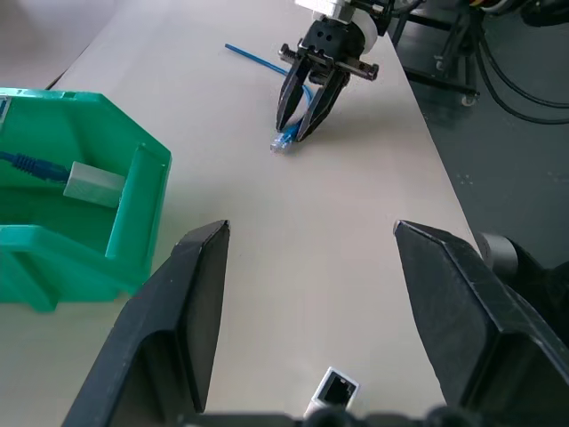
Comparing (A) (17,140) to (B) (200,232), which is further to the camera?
(A) (17,140)

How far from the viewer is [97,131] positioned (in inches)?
8.71

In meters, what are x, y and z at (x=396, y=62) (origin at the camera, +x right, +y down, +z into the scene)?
(0.147, -0.201, 0.458)

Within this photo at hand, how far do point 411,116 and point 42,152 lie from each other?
0.342 metres

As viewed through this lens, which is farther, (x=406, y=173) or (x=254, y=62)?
(x=254, y=62)

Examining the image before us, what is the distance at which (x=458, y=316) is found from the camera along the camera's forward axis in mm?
69

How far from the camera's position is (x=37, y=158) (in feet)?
0.744

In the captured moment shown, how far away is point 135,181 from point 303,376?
6.09 inches

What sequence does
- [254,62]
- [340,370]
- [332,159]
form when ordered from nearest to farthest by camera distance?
[340,370], [332,159], [254,62]

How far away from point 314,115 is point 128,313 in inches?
11.28

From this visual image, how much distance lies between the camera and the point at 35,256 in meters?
0.167

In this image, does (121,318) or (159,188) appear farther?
(159,188)

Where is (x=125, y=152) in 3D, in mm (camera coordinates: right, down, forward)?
(-107, -42, 236)

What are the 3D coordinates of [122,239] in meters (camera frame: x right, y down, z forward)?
(-0.089, 0.014, 0.192)

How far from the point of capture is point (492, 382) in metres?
0.064

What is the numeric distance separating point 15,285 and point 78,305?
39mm

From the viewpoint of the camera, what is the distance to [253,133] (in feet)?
1.095

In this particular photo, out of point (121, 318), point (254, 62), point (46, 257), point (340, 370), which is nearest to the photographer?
point (121, 318)

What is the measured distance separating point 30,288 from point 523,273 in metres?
0.461

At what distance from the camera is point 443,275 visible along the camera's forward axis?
7.6cm

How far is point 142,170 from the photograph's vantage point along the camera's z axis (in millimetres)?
228

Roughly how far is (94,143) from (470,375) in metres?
0.240

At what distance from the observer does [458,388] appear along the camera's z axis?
7.0cm
